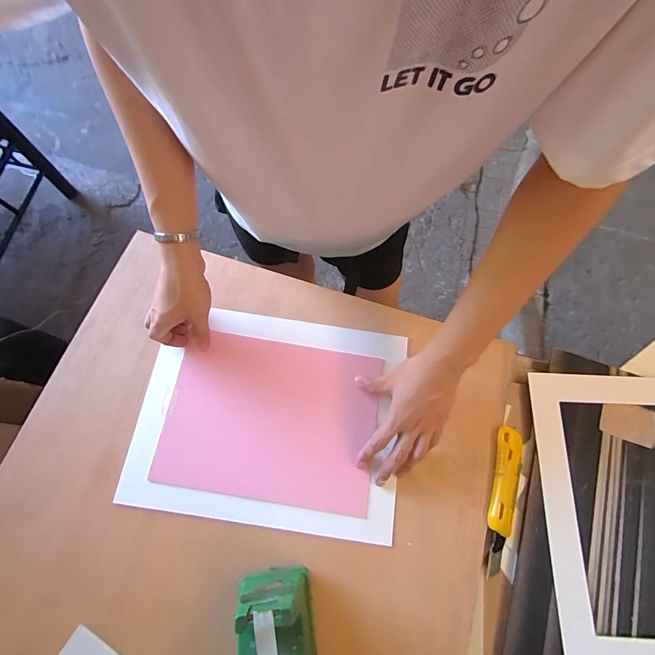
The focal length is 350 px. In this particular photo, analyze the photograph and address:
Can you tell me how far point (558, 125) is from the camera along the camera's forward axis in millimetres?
259

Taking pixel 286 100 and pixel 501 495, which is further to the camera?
pixel 501 495

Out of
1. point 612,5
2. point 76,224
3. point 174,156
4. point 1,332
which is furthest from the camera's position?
point 76,224

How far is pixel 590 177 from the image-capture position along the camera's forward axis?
0.843ft

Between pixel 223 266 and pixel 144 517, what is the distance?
347 mm

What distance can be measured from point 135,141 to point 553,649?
719 millimetres

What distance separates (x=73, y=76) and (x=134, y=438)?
78.91 inches

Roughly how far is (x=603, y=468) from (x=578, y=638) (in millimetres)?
197

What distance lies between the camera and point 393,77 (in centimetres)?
23.2

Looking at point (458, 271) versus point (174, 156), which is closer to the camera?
point (174, 156)

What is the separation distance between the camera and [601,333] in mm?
1335

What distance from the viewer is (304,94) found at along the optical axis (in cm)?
24.6

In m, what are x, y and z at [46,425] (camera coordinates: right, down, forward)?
(-0.363, 0.126, 0.452)

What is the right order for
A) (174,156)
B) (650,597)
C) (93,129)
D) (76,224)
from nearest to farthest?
(174,156)
(650,597)
(76,224)
(93,129)

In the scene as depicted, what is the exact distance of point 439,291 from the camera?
1.40 meters

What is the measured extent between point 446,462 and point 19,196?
1.84m

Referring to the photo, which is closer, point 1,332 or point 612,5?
point 612,5

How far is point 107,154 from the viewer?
1.53 m

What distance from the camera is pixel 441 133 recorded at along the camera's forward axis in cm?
28.0

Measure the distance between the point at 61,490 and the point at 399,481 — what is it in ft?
1.37

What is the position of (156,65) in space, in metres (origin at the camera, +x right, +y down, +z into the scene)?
(-0.120, -0.185, 0.247)

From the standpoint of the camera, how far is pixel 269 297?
51.1 centimetres

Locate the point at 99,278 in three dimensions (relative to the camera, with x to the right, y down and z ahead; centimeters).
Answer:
(-83.5, -17.8, 128.2)
